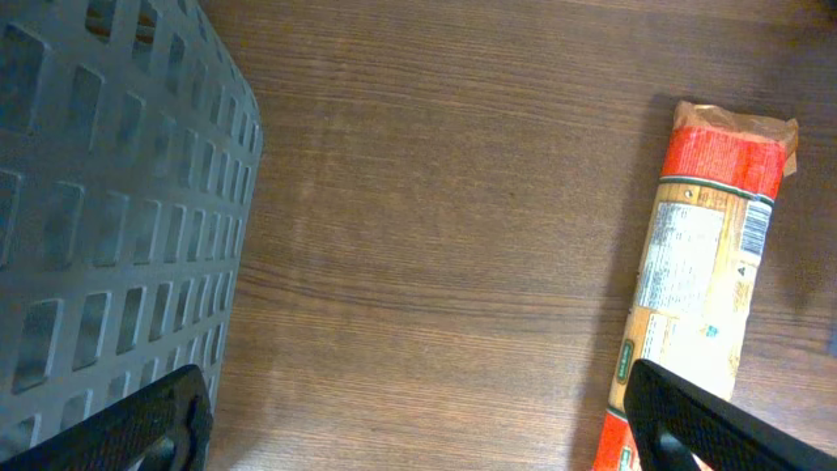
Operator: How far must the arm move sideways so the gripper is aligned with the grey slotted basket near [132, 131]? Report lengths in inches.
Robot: Left 4.8 in.
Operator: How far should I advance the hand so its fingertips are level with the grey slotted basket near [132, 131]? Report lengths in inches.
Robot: 4.2 in.
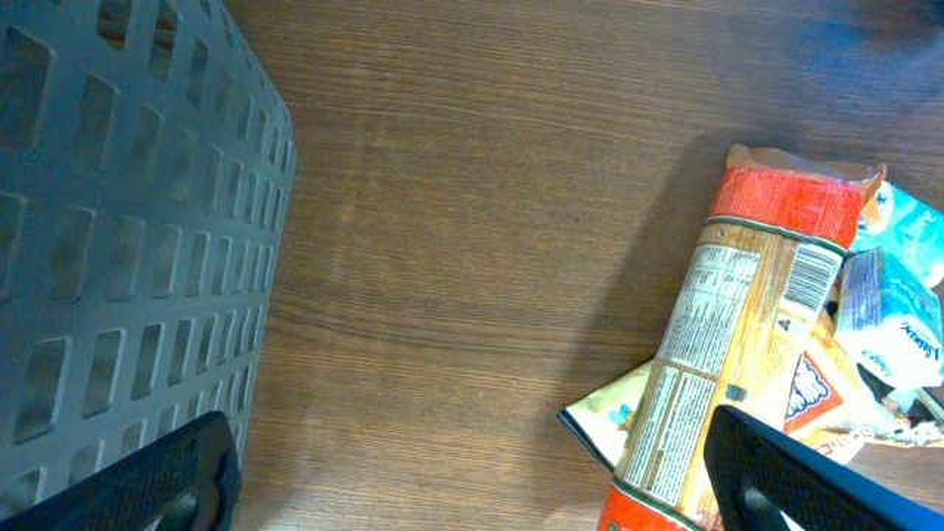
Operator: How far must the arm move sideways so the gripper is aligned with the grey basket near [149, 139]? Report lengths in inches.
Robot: Left 4.4 in.
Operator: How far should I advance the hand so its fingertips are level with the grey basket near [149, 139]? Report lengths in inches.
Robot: 3.8 in.
